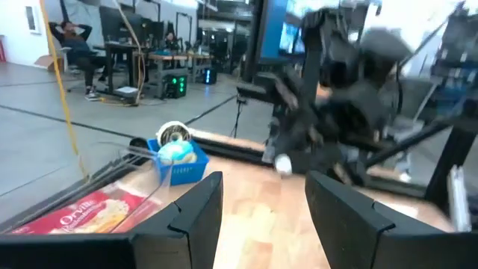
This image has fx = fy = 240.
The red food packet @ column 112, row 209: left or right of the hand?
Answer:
That's left.
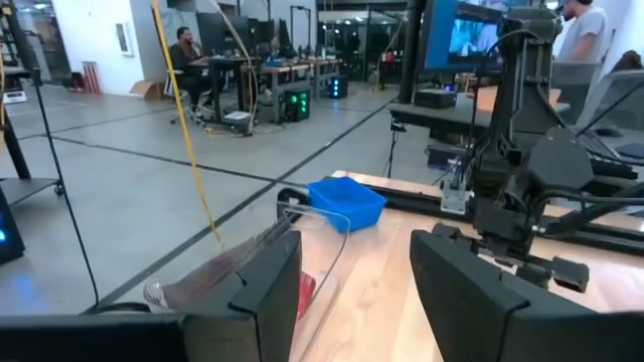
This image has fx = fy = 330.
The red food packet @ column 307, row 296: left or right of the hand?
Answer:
That's left.
